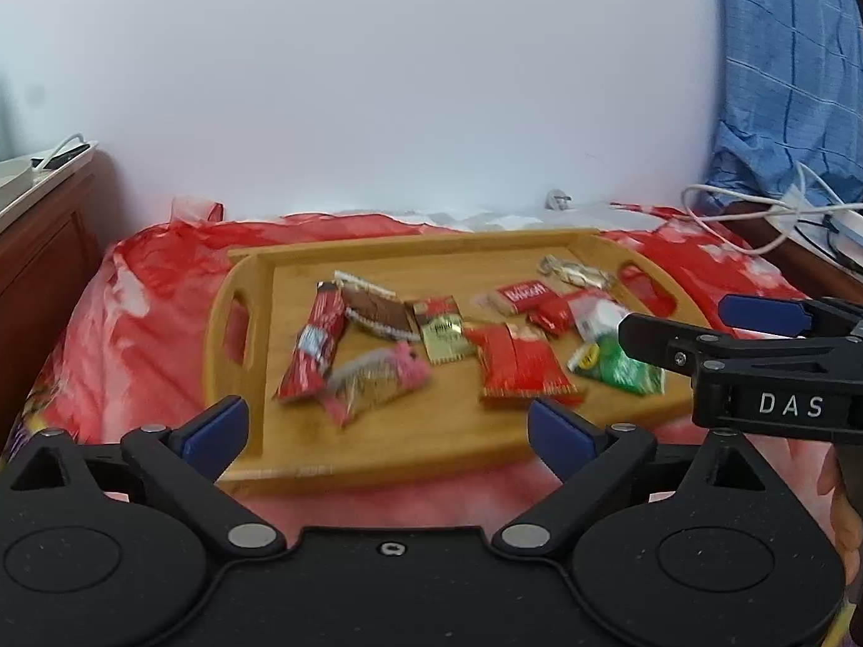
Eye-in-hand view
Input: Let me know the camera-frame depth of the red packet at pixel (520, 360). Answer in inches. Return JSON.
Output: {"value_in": 10.0}
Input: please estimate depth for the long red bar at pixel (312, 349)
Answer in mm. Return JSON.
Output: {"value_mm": 289}
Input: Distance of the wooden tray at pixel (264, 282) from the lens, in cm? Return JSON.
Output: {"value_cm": 38.4}
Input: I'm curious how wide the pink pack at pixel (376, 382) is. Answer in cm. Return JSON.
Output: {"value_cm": 3.2}
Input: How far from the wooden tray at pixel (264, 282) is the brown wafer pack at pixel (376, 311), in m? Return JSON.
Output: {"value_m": 0.113}
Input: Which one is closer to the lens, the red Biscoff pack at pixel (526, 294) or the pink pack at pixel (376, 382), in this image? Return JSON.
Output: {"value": "pink pack"}
